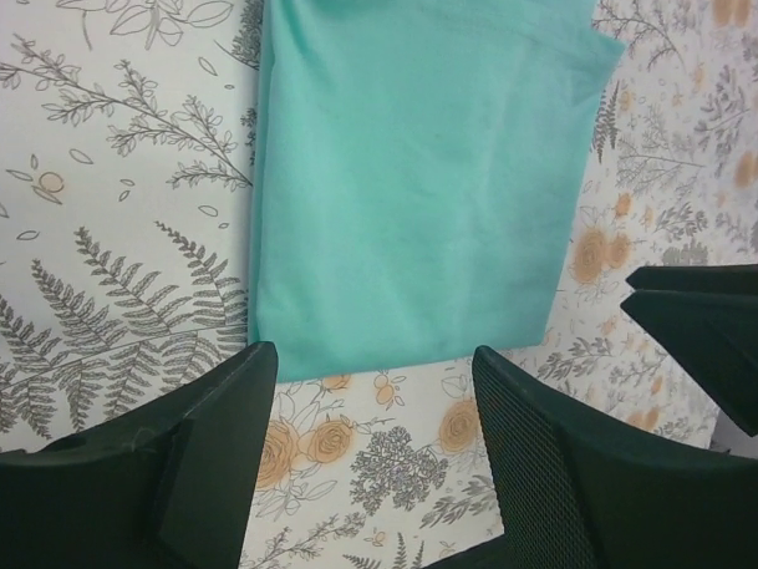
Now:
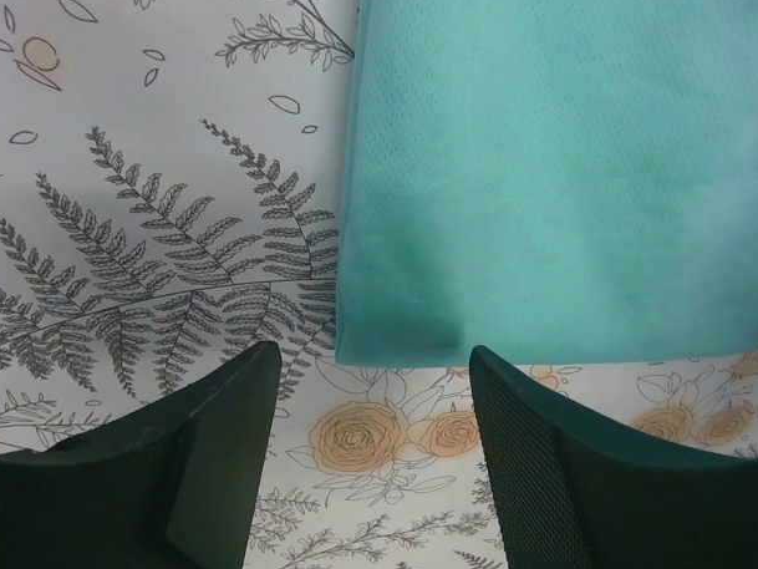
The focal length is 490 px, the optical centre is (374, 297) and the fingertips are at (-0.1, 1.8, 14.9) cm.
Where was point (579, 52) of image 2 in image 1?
[372, 178]
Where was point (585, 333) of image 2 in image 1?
[404, 343]
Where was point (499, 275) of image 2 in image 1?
[352, 305]
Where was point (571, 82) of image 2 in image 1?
[371, 192]
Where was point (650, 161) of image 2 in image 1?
[418, 232]
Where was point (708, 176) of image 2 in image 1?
[449, 237]
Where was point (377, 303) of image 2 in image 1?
[278, 330]
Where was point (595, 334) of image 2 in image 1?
[411, 341]
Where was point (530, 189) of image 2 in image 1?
[360, 251]
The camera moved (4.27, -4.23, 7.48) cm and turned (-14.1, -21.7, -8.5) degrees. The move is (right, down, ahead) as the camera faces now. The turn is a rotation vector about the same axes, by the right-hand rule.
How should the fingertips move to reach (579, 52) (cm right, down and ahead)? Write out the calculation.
Same point in image 1: (372, 178)
Lens distortion: small, but the point shifts too little to triangulate reliably
Depth ≈ 13.0 cm
Right of the camera = (x - centre x) × depth / focal length = (579 - 374) × 13.0 / 490 = 5.4 cm
Down from the camera = (y - centre y) × depth / focal length = (52 - 297) × 13.0 / 490 = -6.5 cm
Offset = (right, down, depth) - fingertips = (5.4, -6.5, 13.0) - (-0.1, 1.8, 14.9) = (5.5, -8.3, -1.9) cm
Between the fingers? no
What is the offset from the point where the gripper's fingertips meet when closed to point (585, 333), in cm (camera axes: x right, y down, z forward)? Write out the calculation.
Same point in image 1: (404, 343)
Lens distortion: small
Corrected for the turn = (404, 343) rotated by (14.1, 21.7, 8.5) degrees = (607, 239)
Parallax in y = 239 - 333 = -94 px
Pixels from centre = 239 - 297 = -58 px
Depth = (focal length × move down - pixels from centre × move ahead) / parallax = (490 × (-4.23) - (-58) × 7.48) / (-94) = (-2072.7 - (-433.84)) / (-94) = -1638.86 / (-94) = 17.4 cm
Right of the camera = (x - centre x) × depth / focal length = (585 - 374) × 17.4 / 490 = 7.5 cm
Down from the camera = (y - centre y) × depth / focal length = (333 - 297) × 17.4 / 490 = 1.3 cm
Offset = (right, down, depth) - fingertips = (7.5, 1.3, 17.4) - (-0.1, 1.8, 14.9) = (7.6, -0.5, 2.5) cm
Between the fingers? no
